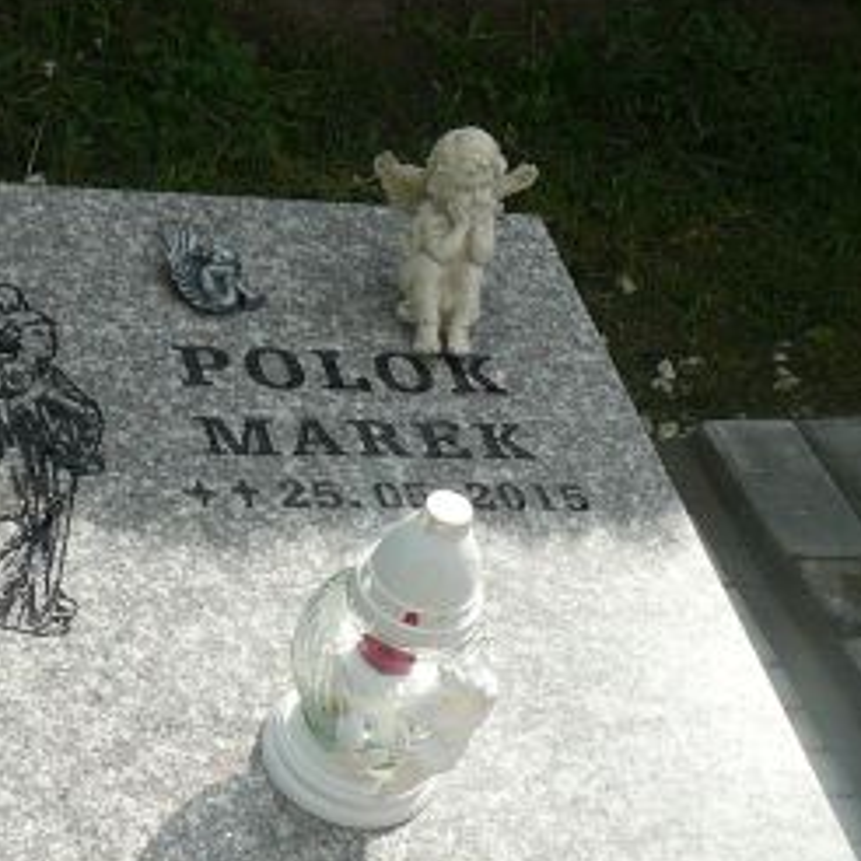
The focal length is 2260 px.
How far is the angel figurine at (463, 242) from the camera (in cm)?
171.0
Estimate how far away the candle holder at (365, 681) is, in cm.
134.1
